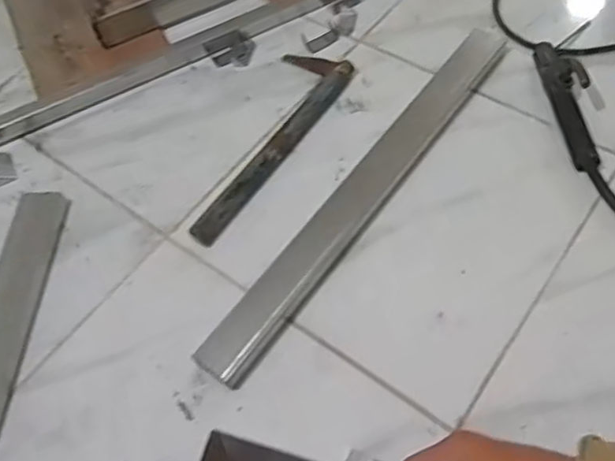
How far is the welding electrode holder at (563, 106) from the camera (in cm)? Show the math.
Edge pixels: (549, 43), (595, 168)
Physical size: about 16.6 cm
Apparent size = sqrt((595 - 549)^2 + (168 - 43)^2) = 133 px
Focal length: about 620 px
Distance from the camera = focal length * physical size / apparent size = 620 * 16.6 / 133 = 77.4 cm
